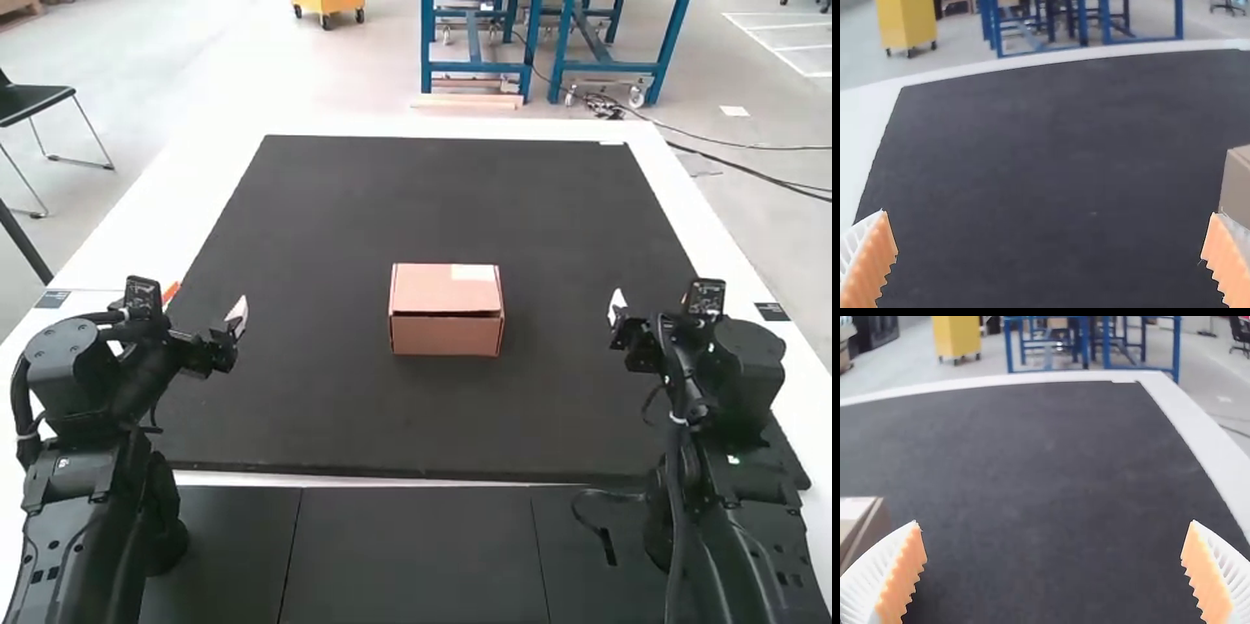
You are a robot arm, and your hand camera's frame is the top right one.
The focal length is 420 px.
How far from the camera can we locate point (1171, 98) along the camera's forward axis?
2.396 ft

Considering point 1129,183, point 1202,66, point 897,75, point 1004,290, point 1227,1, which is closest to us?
point 1004,290

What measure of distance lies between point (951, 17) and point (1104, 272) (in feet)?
20.29

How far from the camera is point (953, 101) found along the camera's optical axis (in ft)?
2.64

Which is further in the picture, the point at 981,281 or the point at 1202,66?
the point at 1202,66

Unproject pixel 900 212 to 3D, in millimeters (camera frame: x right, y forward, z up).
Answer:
(-176, 472, -72)

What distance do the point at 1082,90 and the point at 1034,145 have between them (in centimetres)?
23.9

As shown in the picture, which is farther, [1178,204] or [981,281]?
[1178,204]

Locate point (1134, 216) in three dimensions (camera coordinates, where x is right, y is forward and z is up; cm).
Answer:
(9.6, 43.6, -6.7)

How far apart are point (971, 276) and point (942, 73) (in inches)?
28.74

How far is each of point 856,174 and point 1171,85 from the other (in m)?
0.61

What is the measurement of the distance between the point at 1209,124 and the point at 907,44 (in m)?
3.82

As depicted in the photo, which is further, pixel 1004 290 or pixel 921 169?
pixel 921 169

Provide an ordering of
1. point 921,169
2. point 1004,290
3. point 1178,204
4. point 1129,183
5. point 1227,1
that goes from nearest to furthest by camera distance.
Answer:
point 1004,290, point 1178,204, point 1129,183, point 921,169, point 1227,1

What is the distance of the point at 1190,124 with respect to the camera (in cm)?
62.7

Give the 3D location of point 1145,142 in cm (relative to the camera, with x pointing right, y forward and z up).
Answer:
(14.4, 58.7, 1.7)

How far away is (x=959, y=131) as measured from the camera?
0.67m

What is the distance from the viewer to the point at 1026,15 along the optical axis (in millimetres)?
4282

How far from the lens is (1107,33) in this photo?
3.00 m

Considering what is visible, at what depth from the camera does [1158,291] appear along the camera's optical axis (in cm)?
33.6

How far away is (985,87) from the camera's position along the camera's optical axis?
0.85m

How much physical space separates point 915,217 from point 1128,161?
0.926 ft

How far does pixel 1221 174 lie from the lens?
0.49 m
